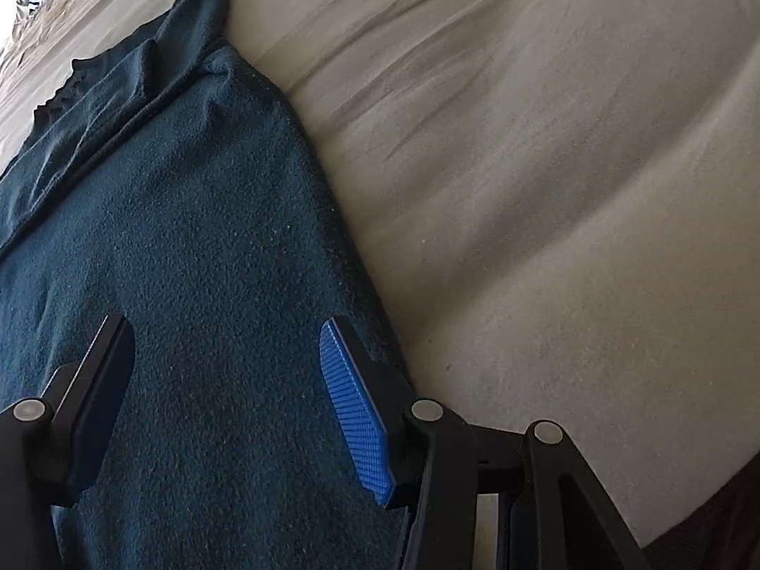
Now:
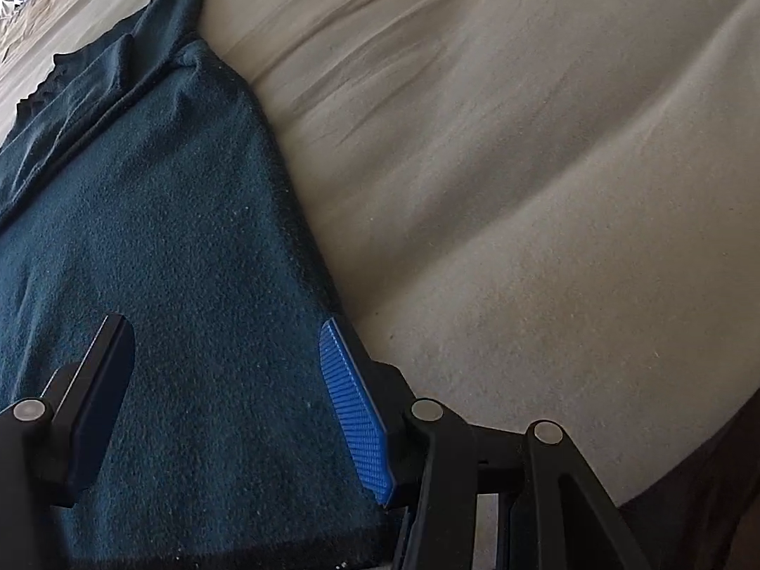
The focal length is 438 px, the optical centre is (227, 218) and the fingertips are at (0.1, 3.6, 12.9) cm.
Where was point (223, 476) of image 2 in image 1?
[265, 511]
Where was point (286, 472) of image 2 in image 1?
[335, 509]
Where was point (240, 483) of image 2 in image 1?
[284, 519]
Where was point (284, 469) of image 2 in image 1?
[333, 505]
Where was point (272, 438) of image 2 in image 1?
[319, 473]
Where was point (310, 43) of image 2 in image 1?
[349, 51]
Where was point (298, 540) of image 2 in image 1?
out of view
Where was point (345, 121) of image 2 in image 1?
[391, 134]
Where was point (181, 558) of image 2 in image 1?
out of view
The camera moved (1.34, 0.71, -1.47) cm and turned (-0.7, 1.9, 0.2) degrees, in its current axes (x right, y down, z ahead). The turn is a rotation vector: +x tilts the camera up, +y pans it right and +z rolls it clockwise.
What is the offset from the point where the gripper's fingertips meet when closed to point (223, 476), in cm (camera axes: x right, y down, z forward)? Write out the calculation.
Match in image 1: (265, 511)
Lens distortion: too large to triangulate
Depth by eye ≈ 17.3 cm
Right of the camera ≈ -0.1 cm
Down from the camera ≈ 11.6 cm
From the fingertips = (right, down, depth) - fingertips = (-0.1, 11.6, 17.3) - (0.1, 3.6, 12.9) = (-0.2, 8.0, 4.4) cm
Is that point where the fingertips would close? no
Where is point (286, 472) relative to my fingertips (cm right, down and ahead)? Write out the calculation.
Match in image 1: (335, 509)
Lens distortion: too large to triangulate
Depth by eye ≈ 15.6 cm
Right of the camera ≈ 2.4 cm
Down from the camera ≈ 10.4 cm
From the fingertips = (right, down, depth) - fingertips = (2.4, 10.4, 15.6) - (0.1, 3.6, 12.9) = (2.3, 6.8, 2.7) cm
Is that point where the fingertips would close? no
